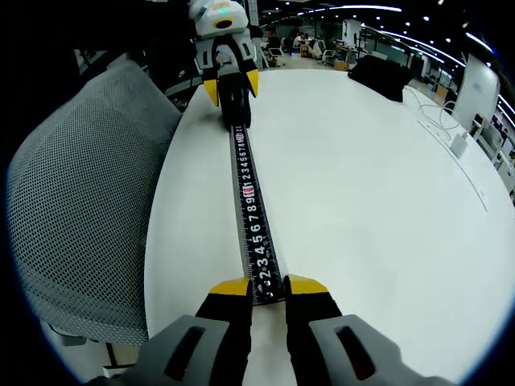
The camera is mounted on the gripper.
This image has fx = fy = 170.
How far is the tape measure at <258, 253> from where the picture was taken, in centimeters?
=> 13.0 cm
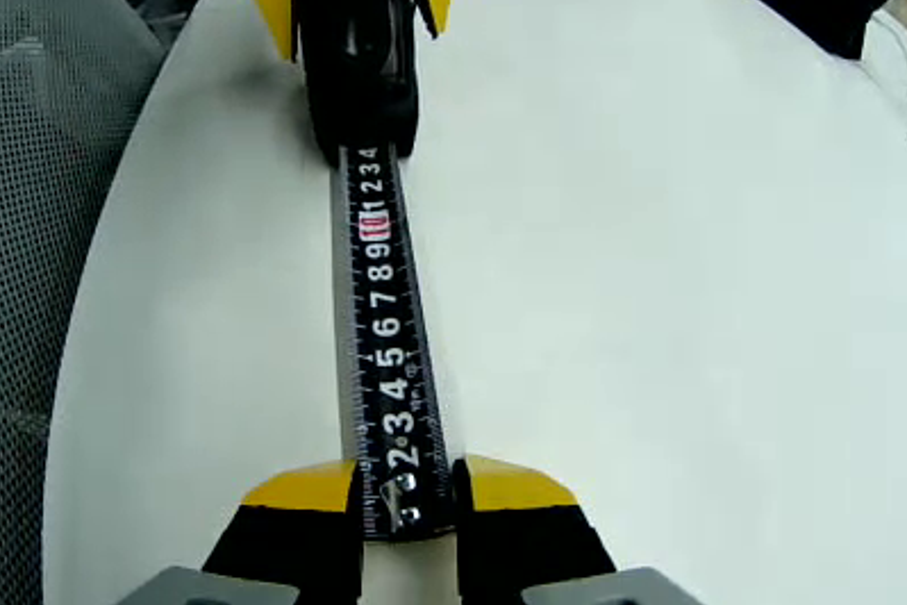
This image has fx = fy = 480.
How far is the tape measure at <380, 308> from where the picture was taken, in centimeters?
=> 14.7 cm
